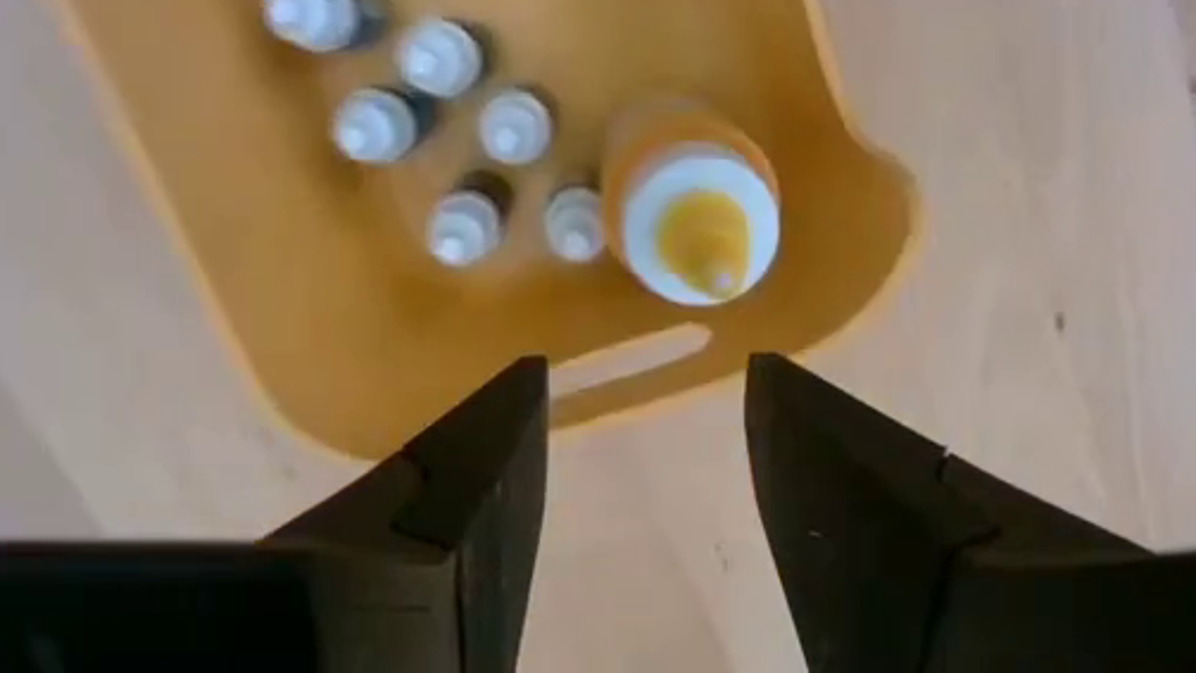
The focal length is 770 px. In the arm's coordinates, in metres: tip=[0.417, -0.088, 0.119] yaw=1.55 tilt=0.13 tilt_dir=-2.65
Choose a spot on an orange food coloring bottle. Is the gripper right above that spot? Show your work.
Orange food coloring bottle: at (695, 222)
Where the gripper would land: (646, 213)
Gap right in the picture ~ 0.007 m
Gap up in the picture ~ 0.018 m
Picture right, in the arm's axes = (cos(yaw), sin(yaw)) = (cos(1.55), sin(1.55)) = (0.021, 1.000)
Picture up, in the arm's axes = (-sin(yaw), cos(yaw)) = (-1.000, 0.021)
Move = gap right * picture right + gap up * picture up = 0.007 * (0.021, 1.000) + 0.018 * (-1.000, 0.021) = (-0.018, 0.007) m
Target = tip + move = (0.417, -0.088) + (-0.018, 0.007) = (0.399, -0.081) m
Length of the move = sqrt((-0.018)**2 + 0.007**2) = 0.019 m
Lined up (within 0.02 m)? 0.019 < 0.02, so yes
